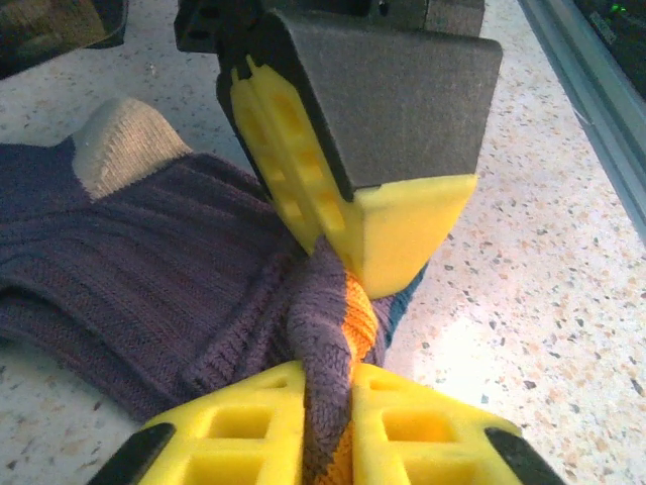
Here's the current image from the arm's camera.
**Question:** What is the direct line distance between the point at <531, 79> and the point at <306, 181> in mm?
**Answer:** 220

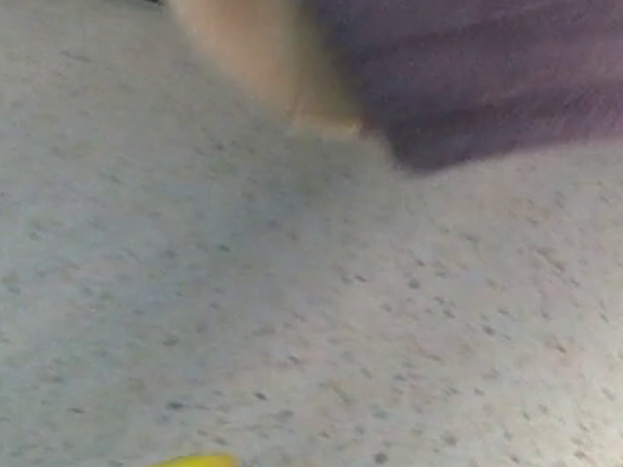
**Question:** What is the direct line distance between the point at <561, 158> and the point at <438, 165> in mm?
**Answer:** 235

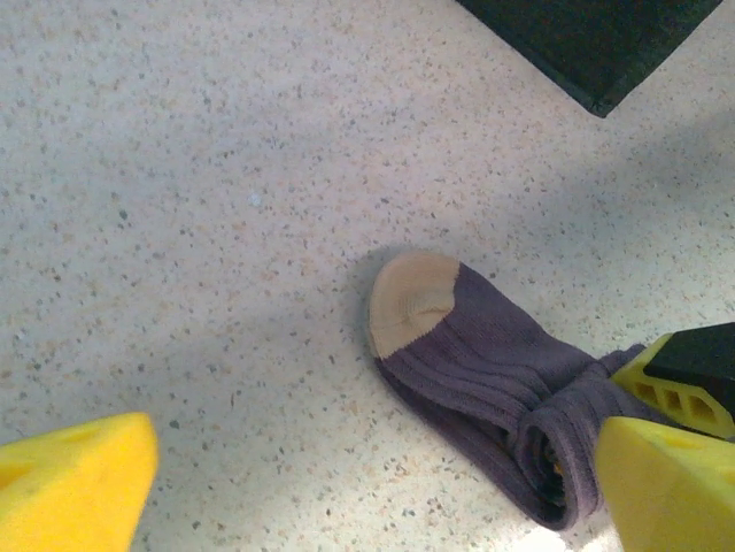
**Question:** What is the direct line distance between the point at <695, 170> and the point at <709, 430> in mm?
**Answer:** 243

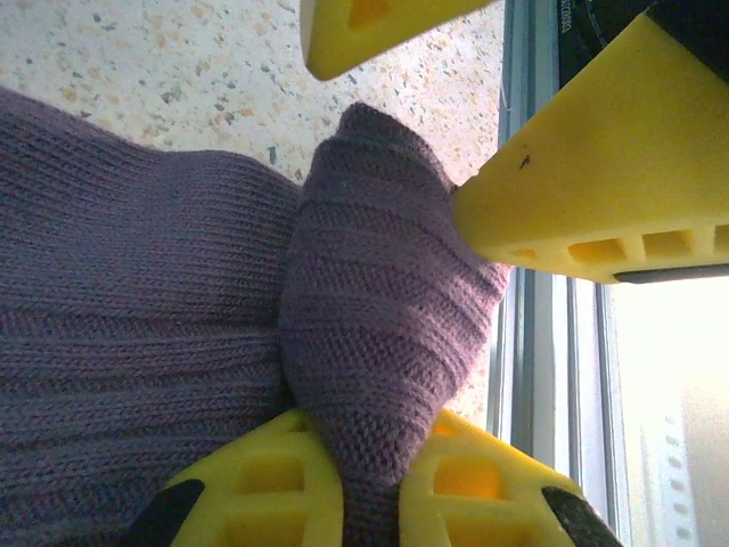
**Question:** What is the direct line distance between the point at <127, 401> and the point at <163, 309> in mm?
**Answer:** 18

